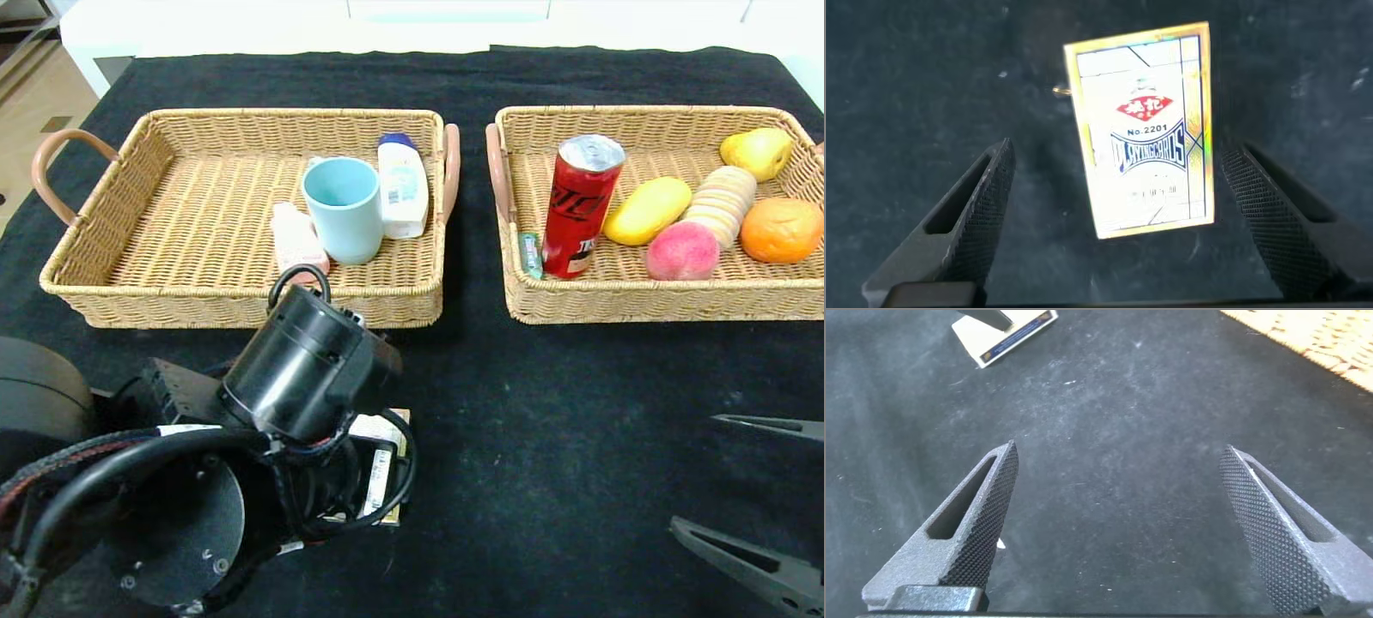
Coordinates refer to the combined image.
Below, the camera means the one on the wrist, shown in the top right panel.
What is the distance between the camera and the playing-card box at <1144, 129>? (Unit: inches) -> Maybe 5.0 in.
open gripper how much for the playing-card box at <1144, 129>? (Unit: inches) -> About 2.4 in.
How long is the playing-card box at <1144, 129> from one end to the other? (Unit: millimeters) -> around 96 mm
